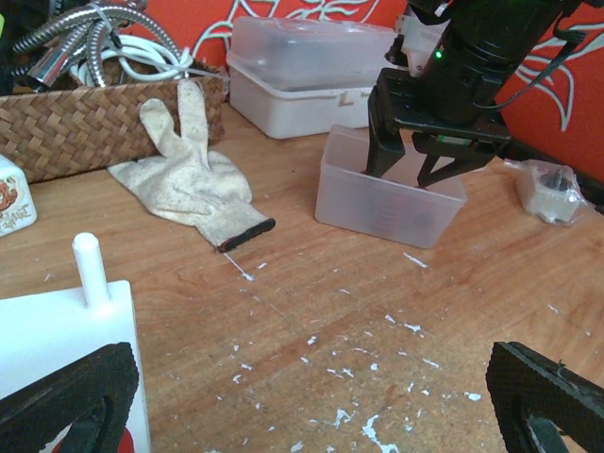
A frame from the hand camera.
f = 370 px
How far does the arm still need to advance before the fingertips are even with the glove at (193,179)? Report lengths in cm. Estimated 28.8cm.
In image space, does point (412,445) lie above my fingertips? No.
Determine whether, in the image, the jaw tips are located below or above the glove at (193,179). The jaw tips appear below the glove at (193,179) in the image.
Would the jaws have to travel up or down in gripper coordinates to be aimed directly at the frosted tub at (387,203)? In the tool frame, the vertical direction toward the frosted tub at (387,203) is down.
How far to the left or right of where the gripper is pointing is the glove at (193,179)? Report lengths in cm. 12.1cm to the left to line up with the glove at (193,179).
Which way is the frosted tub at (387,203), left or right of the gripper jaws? Right.
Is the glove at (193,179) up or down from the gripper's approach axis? To aim directly at the glove at (193,179), the end effector must shift, in its own frame, down.
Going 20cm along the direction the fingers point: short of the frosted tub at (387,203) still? Yes.
